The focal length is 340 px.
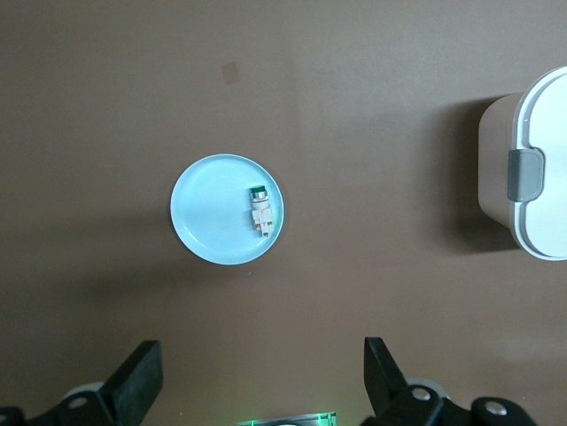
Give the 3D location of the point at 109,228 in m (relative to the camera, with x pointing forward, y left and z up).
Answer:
(0.582, 0.302, -0.020)

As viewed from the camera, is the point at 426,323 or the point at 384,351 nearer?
the point at 384,351

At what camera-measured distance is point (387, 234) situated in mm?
587

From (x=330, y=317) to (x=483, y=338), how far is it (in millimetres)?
291

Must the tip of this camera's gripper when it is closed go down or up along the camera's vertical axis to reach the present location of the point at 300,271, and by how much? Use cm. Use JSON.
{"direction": "down", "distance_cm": 3.3}

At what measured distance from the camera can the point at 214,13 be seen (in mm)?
506

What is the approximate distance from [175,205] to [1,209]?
0.30 m

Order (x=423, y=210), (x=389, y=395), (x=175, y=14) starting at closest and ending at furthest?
(x=389, y=395) → (x=175, y=14) → (x=423, y=210)

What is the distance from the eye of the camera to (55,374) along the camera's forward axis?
2.123 ft

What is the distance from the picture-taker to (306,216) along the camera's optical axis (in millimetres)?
579

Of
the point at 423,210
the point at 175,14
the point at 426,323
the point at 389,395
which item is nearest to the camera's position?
the point at 389,395

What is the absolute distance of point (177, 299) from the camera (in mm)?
613

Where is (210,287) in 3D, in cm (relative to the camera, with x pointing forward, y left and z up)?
(60.8, 13.5, -12.5)

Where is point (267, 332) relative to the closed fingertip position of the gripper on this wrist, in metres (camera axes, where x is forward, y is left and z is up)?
(0.465, 0.025, -0.150)

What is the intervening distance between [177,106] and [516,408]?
1.803 ft

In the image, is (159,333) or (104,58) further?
(159,333)

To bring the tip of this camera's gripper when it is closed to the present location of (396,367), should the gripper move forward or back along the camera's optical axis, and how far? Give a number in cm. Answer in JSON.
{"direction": "back", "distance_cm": 4.1}

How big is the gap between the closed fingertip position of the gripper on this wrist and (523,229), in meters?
0.41

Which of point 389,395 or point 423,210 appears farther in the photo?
point 423,210

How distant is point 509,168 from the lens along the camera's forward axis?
0.42m

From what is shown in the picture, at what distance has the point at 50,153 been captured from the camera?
0.55m

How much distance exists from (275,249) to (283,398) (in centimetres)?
30.4

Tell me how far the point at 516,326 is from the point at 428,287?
0.19 metres

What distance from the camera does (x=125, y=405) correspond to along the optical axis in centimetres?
11.7

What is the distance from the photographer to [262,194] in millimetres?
541

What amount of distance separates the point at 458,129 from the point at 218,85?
386 millimetres

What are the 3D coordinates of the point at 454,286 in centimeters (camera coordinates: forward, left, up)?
(60.9, -30.1, -12.4)
